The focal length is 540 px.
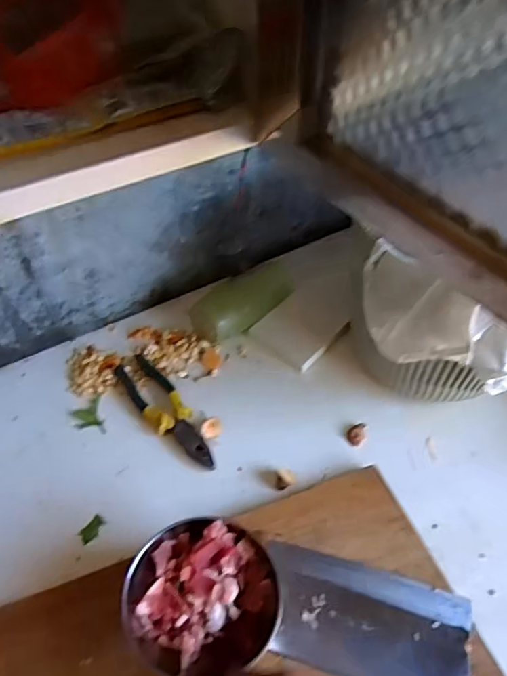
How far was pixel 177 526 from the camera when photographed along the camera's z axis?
532 mm

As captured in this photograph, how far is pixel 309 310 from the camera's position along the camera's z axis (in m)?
0.785

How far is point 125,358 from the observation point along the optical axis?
75.1 cm

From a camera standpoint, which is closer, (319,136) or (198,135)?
(319,136)

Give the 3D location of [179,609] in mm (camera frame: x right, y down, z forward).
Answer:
(-65, 242, 481)

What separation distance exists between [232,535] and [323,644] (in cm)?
13.1

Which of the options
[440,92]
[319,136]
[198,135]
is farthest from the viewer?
[440,92]

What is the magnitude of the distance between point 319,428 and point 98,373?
0.308 m

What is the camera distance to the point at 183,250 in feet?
2.578

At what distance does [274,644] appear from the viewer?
508mm

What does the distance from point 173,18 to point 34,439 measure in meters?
0.520

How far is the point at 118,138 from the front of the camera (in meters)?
0.332

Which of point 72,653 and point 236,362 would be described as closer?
point 72,653

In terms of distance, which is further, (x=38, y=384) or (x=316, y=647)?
(x=38, y=384)

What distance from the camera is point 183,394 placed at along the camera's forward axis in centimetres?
72.7

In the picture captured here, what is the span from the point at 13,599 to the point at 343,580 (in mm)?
332

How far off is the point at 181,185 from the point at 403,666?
1.939 feet

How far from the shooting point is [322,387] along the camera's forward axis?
73.5 centimetres

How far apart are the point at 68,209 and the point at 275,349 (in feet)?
1.094

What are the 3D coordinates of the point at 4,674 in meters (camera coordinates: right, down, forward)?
(-0.228, 0.309, 0.494)

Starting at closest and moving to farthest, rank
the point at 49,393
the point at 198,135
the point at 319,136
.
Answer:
the point at 319,136 < the point at 198,135 < the point at 49,393

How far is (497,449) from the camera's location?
65.5 centimetres

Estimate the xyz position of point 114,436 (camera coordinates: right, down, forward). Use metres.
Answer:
(-0.174, 0.123, 0.676)
